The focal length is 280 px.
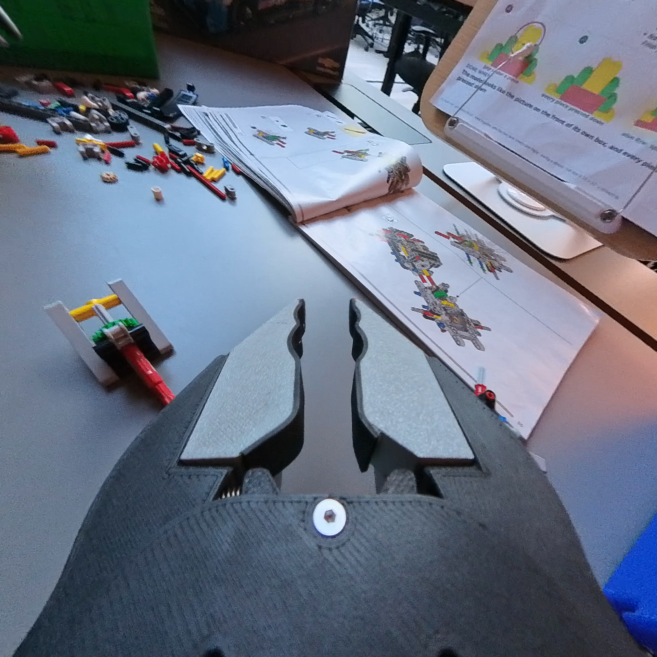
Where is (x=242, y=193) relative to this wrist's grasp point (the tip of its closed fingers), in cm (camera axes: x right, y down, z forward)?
(-9.1, -12.8, 13.8)

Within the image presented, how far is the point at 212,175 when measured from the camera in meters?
0.29

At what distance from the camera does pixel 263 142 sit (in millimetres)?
352

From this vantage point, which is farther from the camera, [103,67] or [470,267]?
[103,67]

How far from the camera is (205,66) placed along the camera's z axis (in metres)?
0.47

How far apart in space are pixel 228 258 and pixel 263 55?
0.59 m

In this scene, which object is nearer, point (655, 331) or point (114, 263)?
point (114, 263)

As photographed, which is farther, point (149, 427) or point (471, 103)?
point (471, 103)

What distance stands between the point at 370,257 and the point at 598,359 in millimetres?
229

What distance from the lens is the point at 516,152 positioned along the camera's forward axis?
0.989 feet

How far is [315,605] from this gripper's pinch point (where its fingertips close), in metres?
0.12

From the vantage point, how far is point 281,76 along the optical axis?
52.9cm

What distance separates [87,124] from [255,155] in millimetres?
175

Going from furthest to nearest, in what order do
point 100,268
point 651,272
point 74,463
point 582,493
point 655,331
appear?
1. point 651,272
2. point 655,331
3. point 100,268
4. point 582,493
5. point 74,463

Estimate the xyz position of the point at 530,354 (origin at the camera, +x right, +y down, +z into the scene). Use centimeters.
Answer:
(17.2, 2.2, 23.4)

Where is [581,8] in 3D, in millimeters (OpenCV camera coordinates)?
(245, -310, 267)

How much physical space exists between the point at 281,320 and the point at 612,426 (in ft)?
0.89

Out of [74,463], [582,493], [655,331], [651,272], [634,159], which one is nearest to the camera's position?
[74,463]

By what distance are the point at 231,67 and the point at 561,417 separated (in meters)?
0.71

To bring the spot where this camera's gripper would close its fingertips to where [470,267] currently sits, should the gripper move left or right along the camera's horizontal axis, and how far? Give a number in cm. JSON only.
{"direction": "right", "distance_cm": 14.9}

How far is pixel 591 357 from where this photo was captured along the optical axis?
0.829 feet

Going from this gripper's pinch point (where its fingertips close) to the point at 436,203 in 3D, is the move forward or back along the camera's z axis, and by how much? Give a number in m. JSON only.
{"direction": "forward", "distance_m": 0.200}

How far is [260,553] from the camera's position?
45mm

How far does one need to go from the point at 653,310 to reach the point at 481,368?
0.29 m

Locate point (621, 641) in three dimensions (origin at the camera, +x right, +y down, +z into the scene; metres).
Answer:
(0.043, 0.046, 0.040)

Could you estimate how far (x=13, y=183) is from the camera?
23.3 centimetres

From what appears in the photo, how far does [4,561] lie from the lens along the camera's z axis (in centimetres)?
11.3
